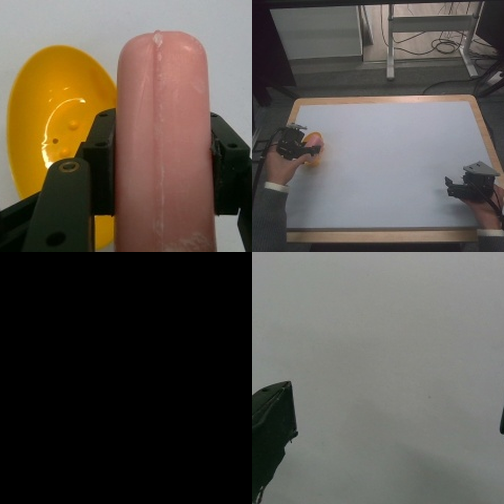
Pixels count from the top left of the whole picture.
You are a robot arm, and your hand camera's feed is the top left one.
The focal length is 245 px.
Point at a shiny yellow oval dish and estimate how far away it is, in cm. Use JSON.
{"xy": [56, 130], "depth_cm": 17.4}
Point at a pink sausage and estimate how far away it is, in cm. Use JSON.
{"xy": [161, 146], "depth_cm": 7.3}
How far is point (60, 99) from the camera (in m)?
0.17
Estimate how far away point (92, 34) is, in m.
0.23
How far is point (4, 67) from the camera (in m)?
0.21
